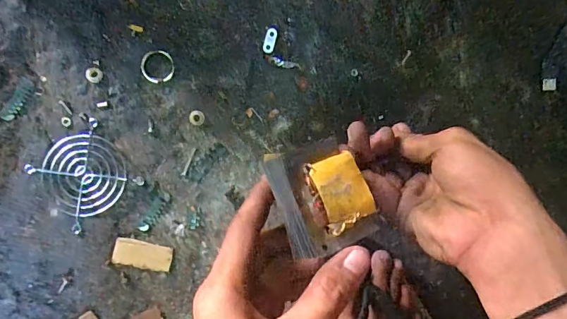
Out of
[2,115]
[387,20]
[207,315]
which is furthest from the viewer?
[387,20]

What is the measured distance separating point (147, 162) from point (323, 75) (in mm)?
195

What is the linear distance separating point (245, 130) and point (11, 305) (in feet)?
0.88

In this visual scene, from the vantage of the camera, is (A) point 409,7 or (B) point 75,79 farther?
(A) point 409,7

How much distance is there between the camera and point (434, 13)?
46.6cm

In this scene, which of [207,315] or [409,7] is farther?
[409,7]

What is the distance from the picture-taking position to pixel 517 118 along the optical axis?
0.49 metres

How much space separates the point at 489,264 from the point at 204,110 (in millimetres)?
289

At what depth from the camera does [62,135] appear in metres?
0.41

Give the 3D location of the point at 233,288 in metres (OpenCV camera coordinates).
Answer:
(-0.027, 0.070, 0.236)

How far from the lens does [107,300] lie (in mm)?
402

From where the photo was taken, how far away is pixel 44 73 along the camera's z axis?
40.9 cm

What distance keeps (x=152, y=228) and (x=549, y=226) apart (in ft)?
1.06

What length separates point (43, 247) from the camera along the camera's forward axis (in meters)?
0.41

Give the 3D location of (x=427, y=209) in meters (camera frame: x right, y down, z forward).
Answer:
(0.093, 0.033, 0.282)

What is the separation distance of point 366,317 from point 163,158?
242 millimetres

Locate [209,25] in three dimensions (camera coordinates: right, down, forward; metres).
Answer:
(-0.074, -0.133, 0.434)

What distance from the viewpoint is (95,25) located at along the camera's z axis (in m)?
0.41

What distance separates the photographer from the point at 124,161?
1.349 feet

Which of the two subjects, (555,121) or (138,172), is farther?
(555,121)

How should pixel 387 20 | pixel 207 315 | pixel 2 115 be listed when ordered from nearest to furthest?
pixel 207 315 < pixel 2 115 < pixel 387 20

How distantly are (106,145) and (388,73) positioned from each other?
29.1 cm

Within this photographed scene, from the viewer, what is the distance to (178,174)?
41.8cm
